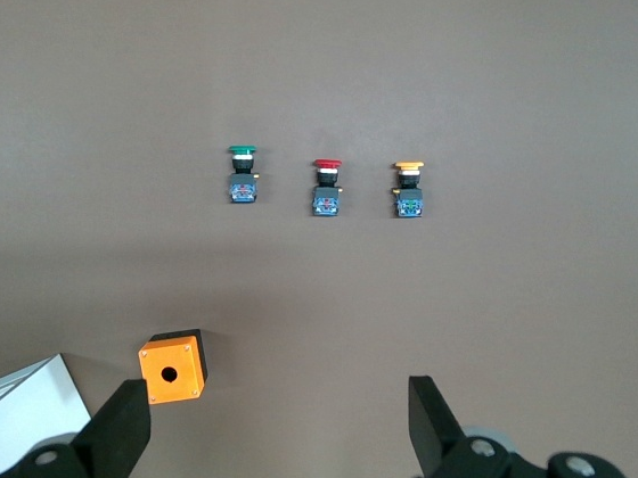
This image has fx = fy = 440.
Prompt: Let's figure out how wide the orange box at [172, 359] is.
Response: The orange box at [172, 359]: about 0.083 m.

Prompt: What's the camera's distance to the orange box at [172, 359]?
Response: That's 0.595 m.

